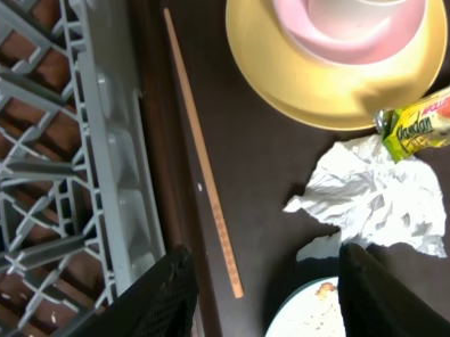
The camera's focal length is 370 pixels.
Which way, left or right, is the wrong direction to pan the camera to centre the green-and-orange snack wrapper? Answer: Left
If the camera wanted to lean toward the green-and-orange snack wrapper, which way would it lean, left or right? Answer: Right
